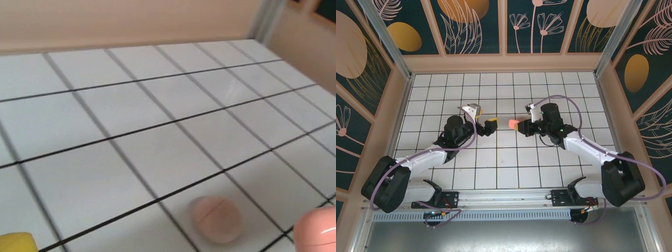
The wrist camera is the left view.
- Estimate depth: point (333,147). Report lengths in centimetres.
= 50.4
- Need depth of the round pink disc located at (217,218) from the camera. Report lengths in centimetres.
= 32.3
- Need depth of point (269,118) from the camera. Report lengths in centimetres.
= 52.1
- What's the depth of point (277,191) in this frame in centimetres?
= 39.3
